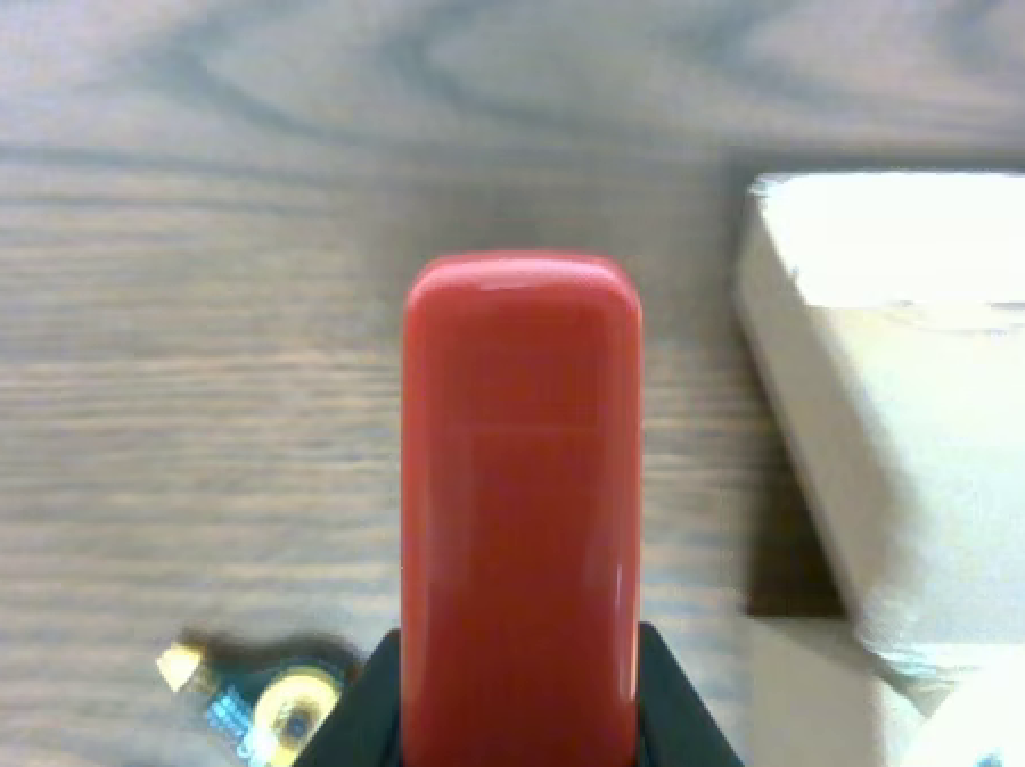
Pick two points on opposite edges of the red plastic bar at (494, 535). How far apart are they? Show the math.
True size ≈ 2.1 cm
Edges: (405, 535), (639, 537)
Size in the image = √((639 − 405)² + (537 − 535)²) = 234 px
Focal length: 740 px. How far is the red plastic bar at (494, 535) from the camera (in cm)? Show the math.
Depth = focal length × true size / size in the image = 740 × 2.1 / 234 = 6.6 cm
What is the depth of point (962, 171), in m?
0.26
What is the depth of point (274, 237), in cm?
26.4
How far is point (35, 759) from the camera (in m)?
0.24
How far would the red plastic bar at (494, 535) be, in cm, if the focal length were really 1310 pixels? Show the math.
Depth = focal length × true size / size in the image = 1310 × 2.1 / 234 = 11.8 cm
